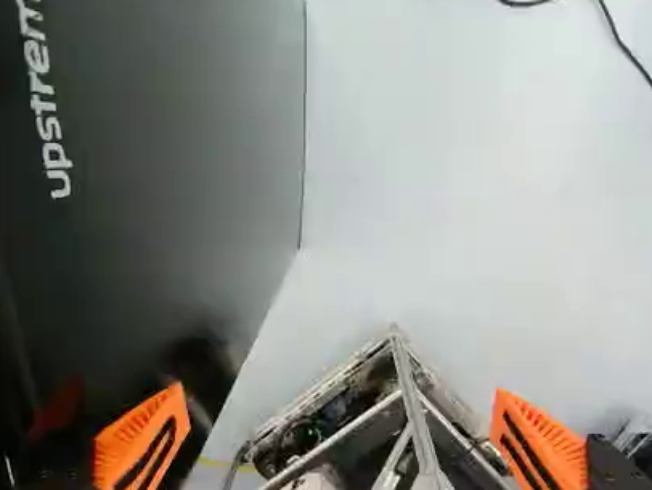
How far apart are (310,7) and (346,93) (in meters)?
0.16

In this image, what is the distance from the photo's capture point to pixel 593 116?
32.62 inches

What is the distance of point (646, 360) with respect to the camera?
0.94 metres

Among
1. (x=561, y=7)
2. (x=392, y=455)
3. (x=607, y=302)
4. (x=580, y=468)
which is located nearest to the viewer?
(x=580, y=468)

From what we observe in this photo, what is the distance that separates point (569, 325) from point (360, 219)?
59.3 centimetres

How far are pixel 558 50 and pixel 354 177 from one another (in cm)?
46.0

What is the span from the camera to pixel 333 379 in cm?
89.0

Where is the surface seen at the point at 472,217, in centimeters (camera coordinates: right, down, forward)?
(33.1, -5.7, 87.6)

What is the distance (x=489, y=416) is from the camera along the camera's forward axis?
0.99 meters

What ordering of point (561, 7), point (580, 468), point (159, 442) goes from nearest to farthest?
point (580, 468), point (159, 442), point (561, 7)

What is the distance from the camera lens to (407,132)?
2.774ft

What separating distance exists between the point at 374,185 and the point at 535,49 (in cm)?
39.7

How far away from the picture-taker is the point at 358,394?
0.85m

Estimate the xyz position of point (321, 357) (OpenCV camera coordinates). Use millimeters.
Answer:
(-10, 293, 965)

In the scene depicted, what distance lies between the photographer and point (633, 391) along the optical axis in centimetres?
96.3

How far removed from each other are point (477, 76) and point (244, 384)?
2.925ft

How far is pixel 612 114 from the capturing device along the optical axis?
827 mm

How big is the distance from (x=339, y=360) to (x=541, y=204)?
601mm

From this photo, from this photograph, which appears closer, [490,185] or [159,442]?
[159,442]

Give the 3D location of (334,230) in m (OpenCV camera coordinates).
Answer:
(0.021, -0.028, 0.888)

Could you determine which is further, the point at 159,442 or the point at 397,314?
the point at 397,314

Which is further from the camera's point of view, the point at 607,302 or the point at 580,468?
the point at 607,302

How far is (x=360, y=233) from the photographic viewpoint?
2.914ft
